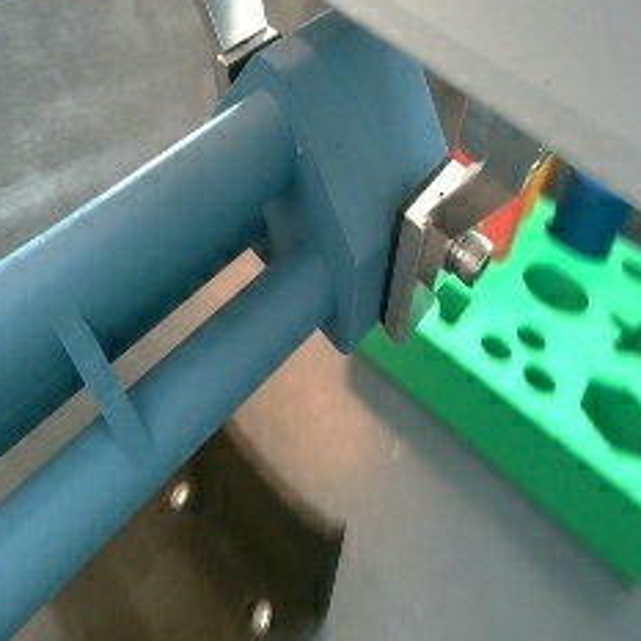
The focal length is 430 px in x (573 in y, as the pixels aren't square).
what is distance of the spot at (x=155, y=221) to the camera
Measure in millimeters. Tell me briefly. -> 102 mm from the camera.
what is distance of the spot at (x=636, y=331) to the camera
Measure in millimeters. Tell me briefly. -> 348 mm from the camera.
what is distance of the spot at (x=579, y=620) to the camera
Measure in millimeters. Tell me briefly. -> 259 mm from the camera.
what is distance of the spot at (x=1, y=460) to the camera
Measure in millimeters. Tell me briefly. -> 273 mm from the camera.
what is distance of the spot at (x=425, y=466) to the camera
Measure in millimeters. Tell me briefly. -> 308 mm from the camera.
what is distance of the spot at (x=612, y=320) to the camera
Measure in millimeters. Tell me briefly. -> 351 mm from the camera.
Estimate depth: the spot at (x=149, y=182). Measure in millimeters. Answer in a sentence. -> I'd say 104 mm.
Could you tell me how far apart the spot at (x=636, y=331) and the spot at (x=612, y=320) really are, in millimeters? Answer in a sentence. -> I get 19 mm.
